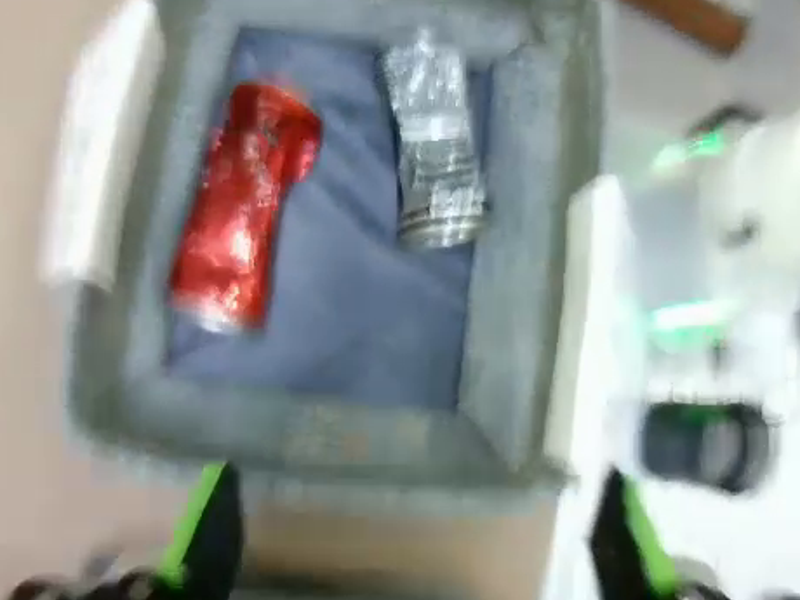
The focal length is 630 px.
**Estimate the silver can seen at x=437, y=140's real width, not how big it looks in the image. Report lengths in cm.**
4.2

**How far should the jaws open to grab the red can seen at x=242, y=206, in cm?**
4.2

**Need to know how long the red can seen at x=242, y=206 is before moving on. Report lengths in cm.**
12.9

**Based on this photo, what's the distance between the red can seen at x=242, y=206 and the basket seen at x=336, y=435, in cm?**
12.3

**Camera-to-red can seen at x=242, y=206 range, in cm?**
29.2

